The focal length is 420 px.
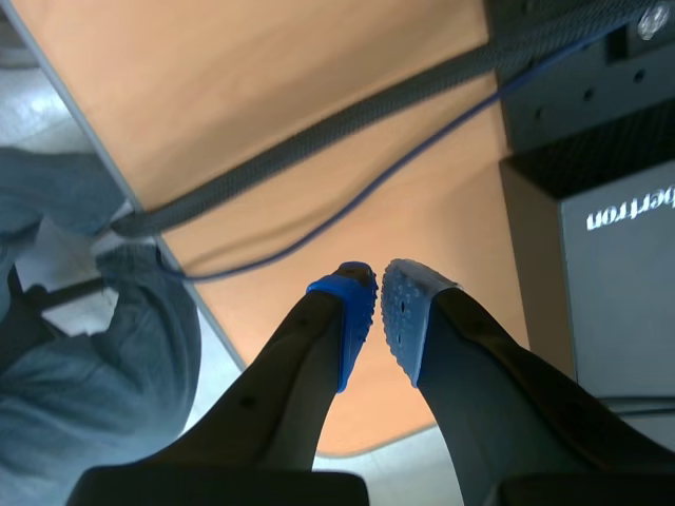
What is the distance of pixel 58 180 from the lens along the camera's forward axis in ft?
2.449

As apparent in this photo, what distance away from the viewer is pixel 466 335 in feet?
0.281

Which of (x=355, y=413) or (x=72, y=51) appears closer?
(x=72, y=51)

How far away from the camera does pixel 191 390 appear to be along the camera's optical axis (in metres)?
0.783

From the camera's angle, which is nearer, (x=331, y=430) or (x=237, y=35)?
(x=237, y=35)

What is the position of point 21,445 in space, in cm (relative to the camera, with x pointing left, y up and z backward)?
(48.3, -28.0, -62.1)

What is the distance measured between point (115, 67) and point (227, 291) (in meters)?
0.158

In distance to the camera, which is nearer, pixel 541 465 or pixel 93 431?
pixel 541 465

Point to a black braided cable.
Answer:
(316,138)

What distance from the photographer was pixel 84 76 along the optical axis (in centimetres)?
23.4

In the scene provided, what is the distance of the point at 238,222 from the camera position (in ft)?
0.928

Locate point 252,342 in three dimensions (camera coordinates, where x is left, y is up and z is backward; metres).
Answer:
(0.070, -0.064, -0.330)

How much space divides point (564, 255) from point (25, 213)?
823 mm

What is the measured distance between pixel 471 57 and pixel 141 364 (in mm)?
734

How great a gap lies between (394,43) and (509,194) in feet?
0.391

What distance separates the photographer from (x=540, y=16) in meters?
0.232

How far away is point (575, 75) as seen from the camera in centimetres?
24.6

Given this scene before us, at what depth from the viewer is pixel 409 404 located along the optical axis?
378 millimetres
